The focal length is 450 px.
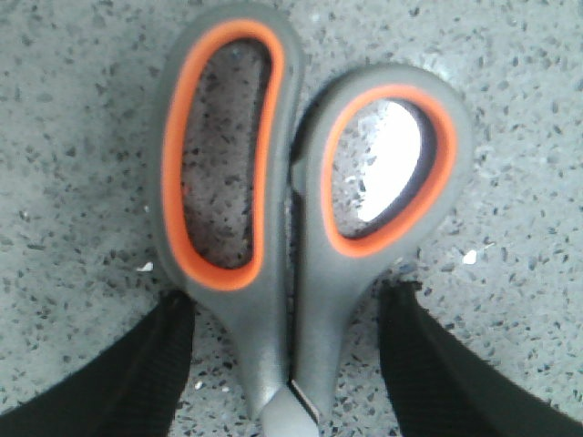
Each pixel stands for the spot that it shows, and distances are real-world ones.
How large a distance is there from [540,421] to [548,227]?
0.232ft

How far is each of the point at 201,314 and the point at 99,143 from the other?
53 millimetres

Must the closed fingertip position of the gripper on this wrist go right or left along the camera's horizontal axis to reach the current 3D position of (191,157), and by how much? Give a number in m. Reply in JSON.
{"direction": "left", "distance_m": 0.026}

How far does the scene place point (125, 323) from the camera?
0.125 metres

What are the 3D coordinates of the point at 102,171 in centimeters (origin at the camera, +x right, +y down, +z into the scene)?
(-5.0, -0.8, 11.8)

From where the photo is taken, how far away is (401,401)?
0.088 meters

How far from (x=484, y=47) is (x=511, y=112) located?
1.8 cm

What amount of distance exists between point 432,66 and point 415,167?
26 mm

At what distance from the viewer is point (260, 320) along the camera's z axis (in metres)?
0.116

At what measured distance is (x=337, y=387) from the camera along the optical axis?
13.1 centimetres

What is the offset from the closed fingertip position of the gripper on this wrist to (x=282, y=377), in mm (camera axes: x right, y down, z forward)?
(-2, 14, 4)

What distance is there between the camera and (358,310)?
4.98 inches

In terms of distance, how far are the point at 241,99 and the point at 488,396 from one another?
0.277 ft

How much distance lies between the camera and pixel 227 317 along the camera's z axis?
11.7cm

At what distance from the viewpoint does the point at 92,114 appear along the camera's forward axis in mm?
116

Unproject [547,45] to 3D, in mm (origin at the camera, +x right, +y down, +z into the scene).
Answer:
(65, -39, 115)

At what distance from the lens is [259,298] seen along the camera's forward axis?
0.115 meters

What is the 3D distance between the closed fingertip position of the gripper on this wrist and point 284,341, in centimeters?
0.5

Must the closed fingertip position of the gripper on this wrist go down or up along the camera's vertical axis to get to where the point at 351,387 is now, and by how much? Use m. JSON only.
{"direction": "down", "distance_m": 0.021}

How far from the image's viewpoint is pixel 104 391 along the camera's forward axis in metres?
0.071

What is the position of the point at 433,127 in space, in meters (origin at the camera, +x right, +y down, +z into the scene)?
(0.037, -0.019, 0.118)
